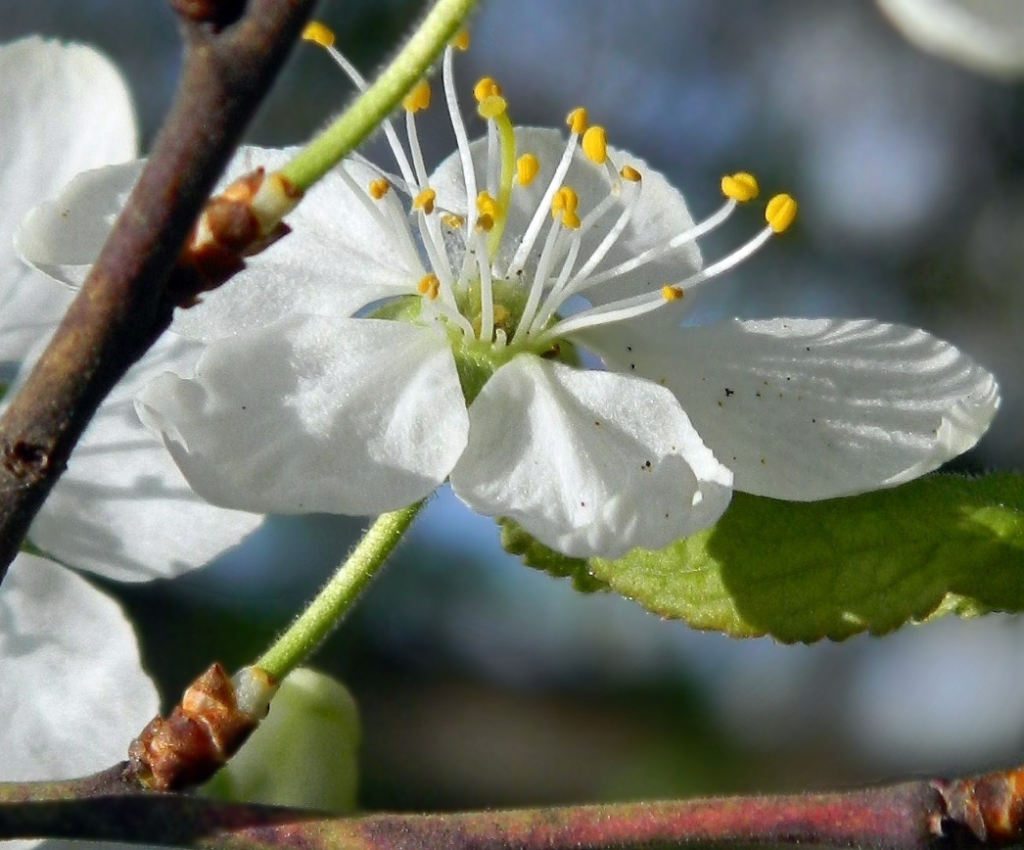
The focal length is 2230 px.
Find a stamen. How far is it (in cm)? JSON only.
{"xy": [680, 289], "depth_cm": 5.8}
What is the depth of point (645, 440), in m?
0.05
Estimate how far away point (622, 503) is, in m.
0.05
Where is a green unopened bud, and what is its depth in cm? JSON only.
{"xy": [299, 751], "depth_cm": 6.0}
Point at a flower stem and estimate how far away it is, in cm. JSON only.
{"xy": [337, 594], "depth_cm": 5.3}
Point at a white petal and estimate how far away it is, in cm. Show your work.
Pixel: (817, 399)
Endpoints: (586, 343), (989, 420)
Apparent size = √((989 − 586)² + (420 − 343)²) = 410 px
Physical size ≈ 1.0 cm
Distance from the camera = focal length × physical size / apparent size = 2230 × 1.0 / 410 = 5.4 cm
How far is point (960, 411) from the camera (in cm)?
5.6
